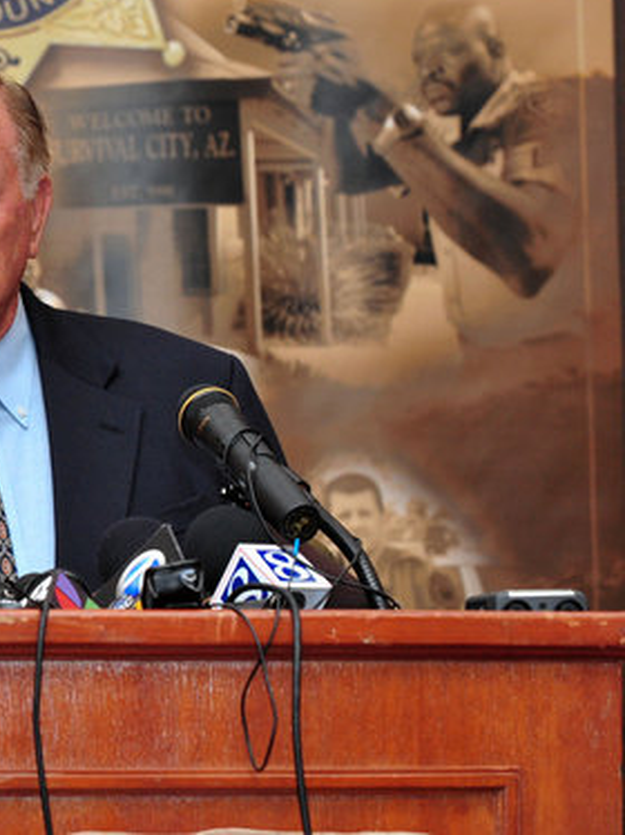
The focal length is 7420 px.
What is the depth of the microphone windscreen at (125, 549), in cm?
517.9
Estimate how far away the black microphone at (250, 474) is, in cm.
510.8
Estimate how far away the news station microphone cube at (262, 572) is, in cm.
501.4
